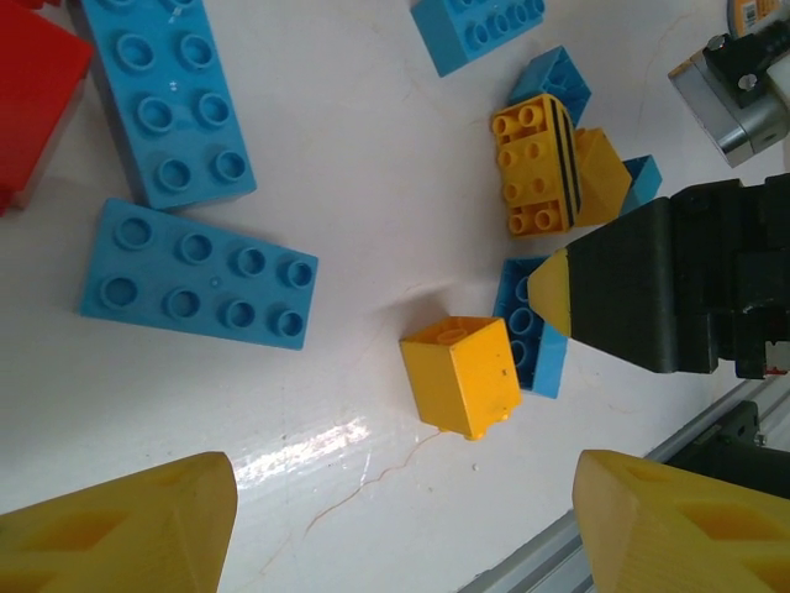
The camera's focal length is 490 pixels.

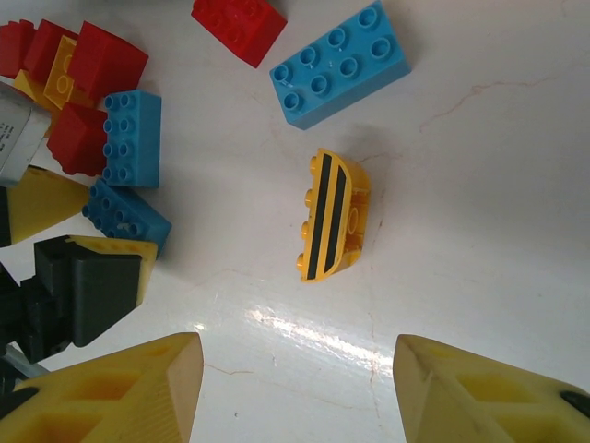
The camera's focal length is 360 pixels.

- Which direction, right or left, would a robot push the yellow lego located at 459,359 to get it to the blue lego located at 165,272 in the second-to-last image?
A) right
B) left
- B
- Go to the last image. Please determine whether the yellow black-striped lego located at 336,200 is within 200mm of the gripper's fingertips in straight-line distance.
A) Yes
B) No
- A
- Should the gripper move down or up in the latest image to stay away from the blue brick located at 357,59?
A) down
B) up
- A
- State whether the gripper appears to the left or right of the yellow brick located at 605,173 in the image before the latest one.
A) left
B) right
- A
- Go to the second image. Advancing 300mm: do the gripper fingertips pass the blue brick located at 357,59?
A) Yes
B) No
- A
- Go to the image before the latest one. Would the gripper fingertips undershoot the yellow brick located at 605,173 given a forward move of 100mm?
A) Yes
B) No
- A
